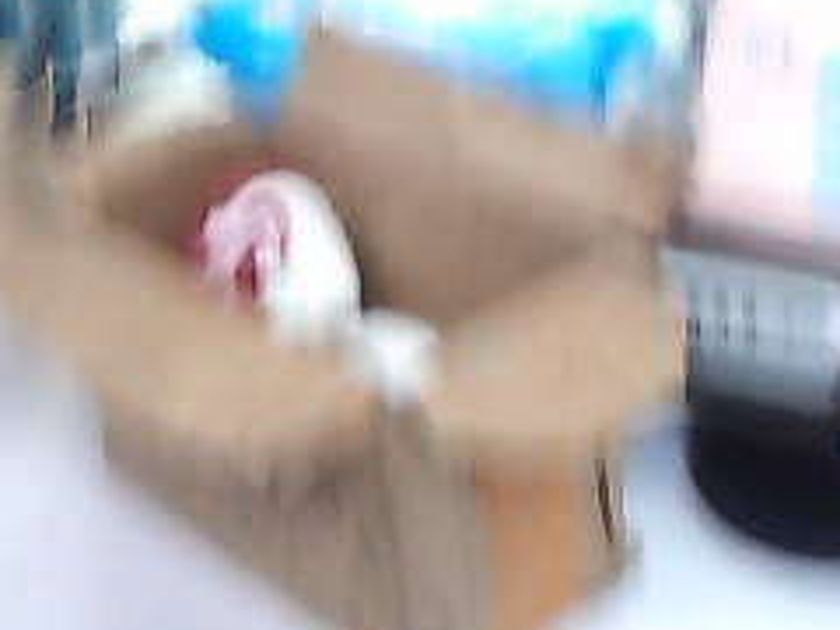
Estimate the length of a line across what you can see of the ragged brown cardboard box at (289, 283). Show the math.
Actual span ≈ 20.4 cm
Opposite edges: (197, 527), (377, 52)
Span in the image = √((377 − 197)² + (527 − 52)²) = 508 px
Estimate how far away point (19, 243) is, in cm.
58.5
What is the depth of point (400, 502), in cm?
50.9
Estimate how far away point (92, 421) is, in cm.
69.8
